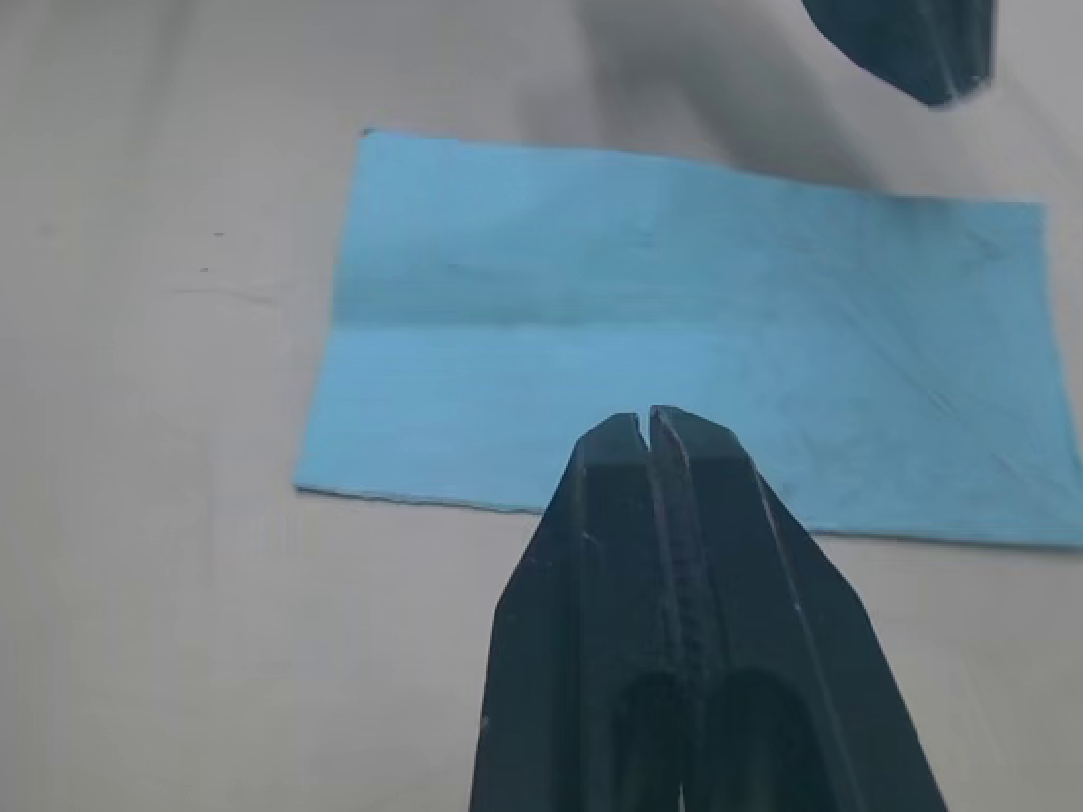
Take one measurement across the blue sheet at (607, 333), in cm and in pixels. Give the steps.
True size ≈ 15.6 cm
Edge pixels: (333, 312), (1061, 369)
Size in the image = √((1061 − 333)² + (369 − 312)²) = 730 px
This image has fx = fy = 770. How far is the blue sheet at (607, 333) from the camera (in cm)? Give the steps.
Distance = focal length × true size / size in the image = 770 × 15.6 / 730 = 16.5 cm
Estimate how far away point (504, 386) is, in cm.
15.1
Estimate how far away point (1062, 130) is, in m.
0.210
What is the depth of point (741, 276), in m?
0.169
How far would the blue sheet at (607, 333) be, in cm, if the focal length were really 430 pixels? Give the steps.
Distance = focal length × true size / size in the image = 430 × 15.6 / 730 = 9.2 cm
